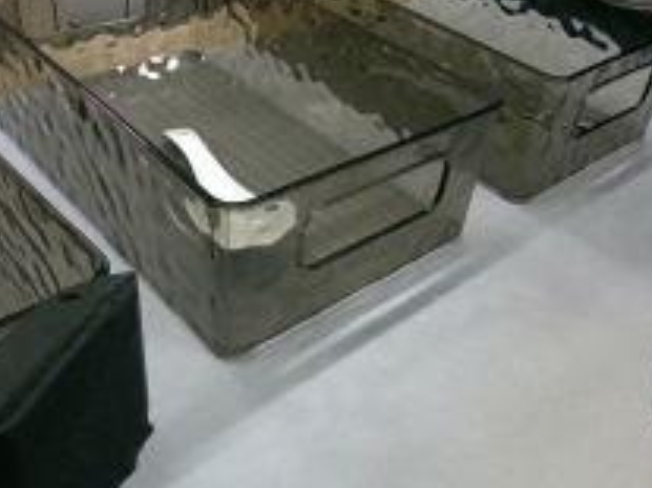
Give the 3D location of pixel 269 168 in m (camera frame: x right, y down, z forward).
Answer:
(-0.031, -0.042, 0.381)

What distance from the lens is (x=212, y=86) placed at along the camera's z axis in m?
0.454

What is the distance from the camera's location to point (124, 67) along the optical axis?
45.9 centimetres

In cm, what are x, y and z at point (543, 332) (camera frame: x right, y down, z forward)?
(9.7, 3.9, 30.1)

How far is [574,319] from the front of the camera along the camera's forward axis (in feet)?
1.014

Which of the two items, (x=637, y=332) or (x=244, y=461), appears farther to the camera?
(x=637, y=332)

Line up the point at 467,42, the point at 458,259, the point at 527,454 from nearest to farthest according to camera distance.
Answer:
1. the point at 527,454
2. the point at 458,259
3. the point at 467,42

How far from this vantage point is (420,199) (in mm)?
368

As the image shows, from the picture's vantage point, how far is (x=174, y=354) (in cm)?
27.3

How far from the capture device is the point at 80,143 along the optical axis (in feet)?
0.990

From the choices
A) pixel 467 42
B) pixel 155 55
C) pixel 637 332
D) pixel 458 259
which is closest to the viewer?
pixel 637 332

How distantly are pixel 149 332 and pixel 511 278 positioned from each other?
0.170 m

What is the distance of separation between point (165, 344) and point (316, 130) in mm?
186

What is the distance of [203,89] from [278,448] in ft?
0.904

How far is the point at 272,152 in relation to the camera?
39.5 cm

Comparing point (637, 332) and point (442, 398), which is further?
point (637, 332)

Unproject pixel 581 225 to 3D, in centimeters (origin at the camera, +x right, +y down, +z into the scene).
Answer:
(14.0, -1.0, 37.1)

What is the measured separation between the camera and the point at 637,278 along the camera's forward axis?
33.7 centimetres

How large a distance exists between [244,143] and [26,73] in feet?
0.398

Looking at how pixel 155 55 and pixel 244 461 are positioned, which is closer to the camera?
pixel 244 461

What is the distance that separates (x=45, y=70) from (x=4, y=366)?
26.3 cm

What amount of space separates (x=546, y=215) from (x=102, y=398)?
1.087 feet

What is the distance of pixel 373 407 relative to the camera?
261mm
